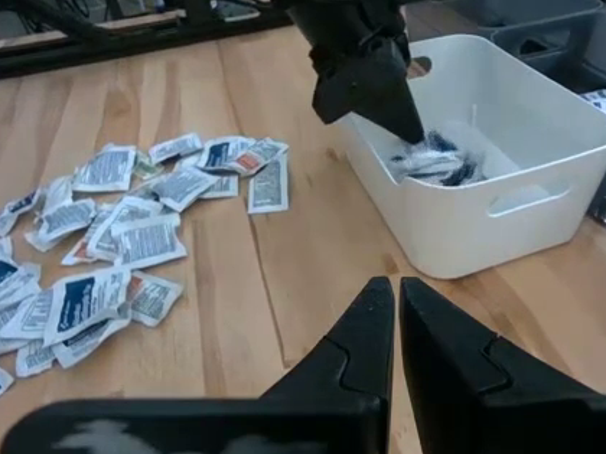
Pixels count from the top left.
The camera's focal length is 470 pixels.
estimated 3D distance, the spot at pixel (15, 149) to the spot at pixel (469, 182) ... 45 centimetres
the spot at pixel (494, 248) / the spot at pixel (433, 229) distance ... 5 centimetres
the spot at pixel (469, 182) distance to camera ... 35 centimetres
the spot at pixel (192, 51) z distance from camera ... 67 centimetres
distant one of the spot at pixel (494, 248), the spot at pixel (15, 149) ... the spot at pixel (15, 149)
